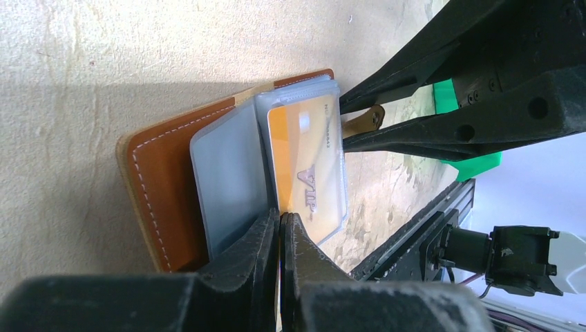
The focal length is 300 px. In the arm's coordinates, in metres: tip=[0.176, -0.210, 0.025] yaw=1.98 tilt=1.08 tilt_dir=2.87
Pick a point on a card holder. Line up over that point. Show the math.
Card holder: pixel (151, 149)
Going straight down, the gripper lands at: (253, 210)
Gap right in the image ≈ -0.061 m
Gap up in the image ≈ 0.034 m
Image right, in the arm's axes = (cos(yaw), sin(yaw)) = (cos(1.98), sin(1.98)) = (-0.398, 0.917)
Image up, in the arm's axes = (-sin(yaw), cos(yaw)) = (-0.917, -0.398)
Move = gap right × image right + gap up × image up = -0.061 × (-0.398, 0.917) + 0.034 × (-0.917, -0.398) = (-0.007, -0.069) m
Target = tip + move = (0.176, -0.210) + (-0.007, -0.069) = (0.169, -0.279) m
Length of the move = √((-0.007)² + (-0.069)²) = 0.069 m
Lined up before the move (within 0.02 m)? 0.069 ≥ 0.02, so no
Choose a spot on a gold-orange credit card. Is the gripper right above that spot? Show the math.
Gold-orange credit card: pixel (304, 121)
Going straight down, the gripper lands at: (253, 210)
Gap right in the image ≈ 0.012 m
Gap up in the image ≈ 0.047 m
Image right, in the arm's axes = (cos(yaw), sin(yaw)) = (cos(1.98), sin(1.98)) = (-0.398, 0.917)
Image up, in the arm's axes = (-sin(yaw), cos(yaw)) = (-0.917, -0.398)
Move = gap right × image right + gap up × image up = 0.012 × (-0.398, 0.917) + 0.047 × (-0.917, -0.398) = (-0.048, -0.008) m
Target = tip + move = (0.176, -0.210) + (-0.048, -0.008) = (0.128, -0.218) m
Length of the move = √((-0.048)² + (-0.008)²) = 0.049 m
Lined up (within 0.02 m)? 0.049 ≥ 0.02, so no
